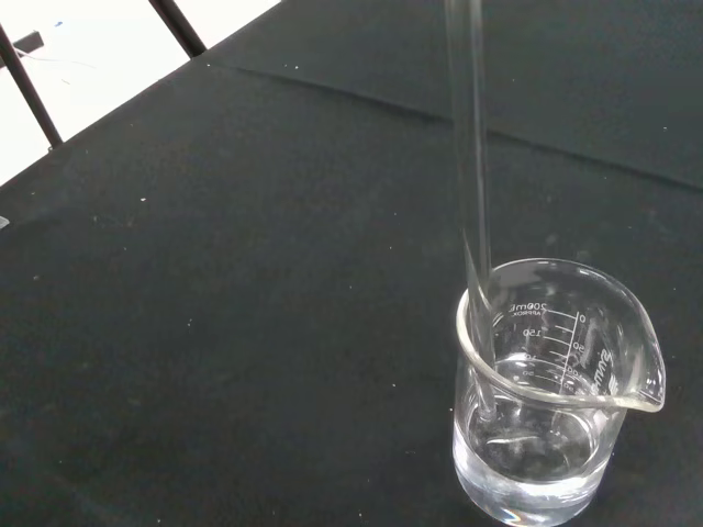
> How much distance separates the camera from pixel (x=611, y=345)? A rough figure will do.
approx. 26 cm
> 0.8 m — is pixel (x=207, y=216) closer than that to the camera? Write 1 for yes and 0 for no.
1
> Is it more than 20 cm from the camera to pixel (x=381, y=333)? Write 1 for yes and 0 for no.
1
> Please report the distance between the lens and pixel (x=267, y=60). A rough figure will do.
approx. 61 cm
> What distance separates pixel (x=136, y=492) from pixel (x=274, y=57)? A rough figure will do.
approx. 42 cm
